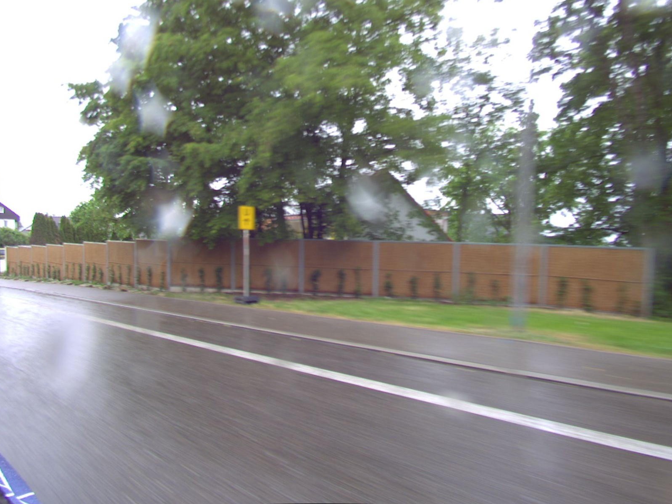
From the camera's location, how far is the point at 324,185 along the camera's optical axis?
510 inches

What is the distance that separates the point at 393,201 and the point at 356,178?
10.9 m

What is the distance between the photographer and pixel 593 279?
1203 centimetres

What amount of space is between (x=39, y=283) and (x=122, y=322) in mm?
7066

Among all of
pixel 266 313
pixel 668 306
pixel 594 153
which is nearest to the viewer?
pixel 266 313

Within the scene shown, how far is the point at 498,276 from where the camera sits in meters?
12.9

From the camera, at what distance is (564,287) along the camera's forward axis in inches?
487

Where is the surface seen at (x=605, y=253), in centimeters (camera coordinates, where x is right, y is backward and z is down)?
(747, -1188, 3)

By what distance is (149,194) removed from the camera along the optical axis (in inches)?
542

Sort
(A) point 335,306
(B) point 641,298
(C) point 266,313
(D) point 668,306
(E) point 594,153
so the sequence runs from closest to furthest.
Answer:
(C) point 266,313, (A) point 335,306, (B) point 641,298, (D) point 668,306, (E) point 594,153

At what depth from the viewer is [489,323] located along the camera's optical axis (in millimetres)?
7781

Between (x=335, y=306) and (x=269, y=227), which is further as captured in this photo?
(x=269, y=227)

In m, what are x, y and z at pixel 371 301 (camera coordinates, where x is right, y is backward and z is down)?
(0.96, -11.69, 1.33)

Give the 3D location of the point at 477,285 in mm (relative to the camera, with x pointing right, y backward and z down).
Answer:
(4351, -13032, 994)

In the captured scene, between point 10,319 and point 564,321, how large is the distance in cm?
1197

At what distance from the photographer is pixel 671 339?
6.13 m

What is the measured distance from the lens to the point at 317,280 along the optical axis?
1402cm

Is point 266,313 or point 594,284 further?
point 594,284

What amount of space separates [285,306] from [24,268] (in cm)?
2290

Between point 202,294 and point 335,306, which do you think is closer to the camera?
point 335,306

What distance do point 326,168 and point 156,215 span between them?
665 cm

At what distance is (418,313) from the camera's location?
8.84m

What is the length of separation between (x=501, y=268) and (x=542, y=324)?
18.8ft
